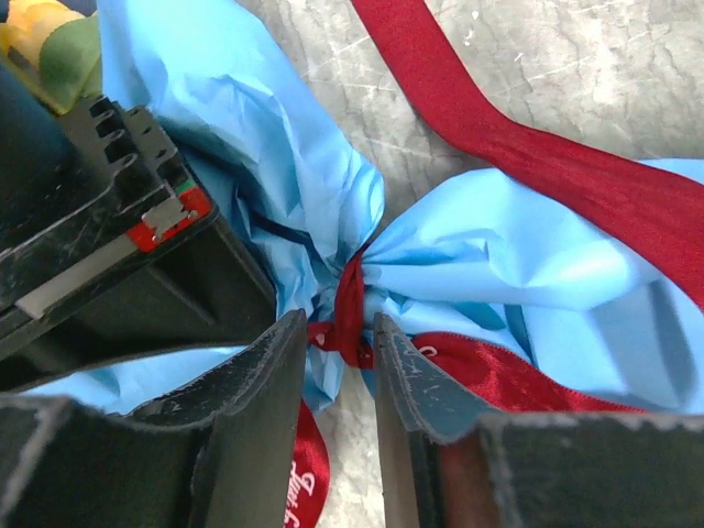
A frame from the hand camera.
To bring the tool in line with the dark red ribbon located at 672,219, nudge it right.
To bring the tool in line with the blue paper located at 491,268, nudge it right.
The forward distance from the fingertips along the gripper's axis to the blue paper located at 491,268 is 0.006 m.
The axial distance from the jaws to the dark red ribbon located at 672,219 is 0.009 m.
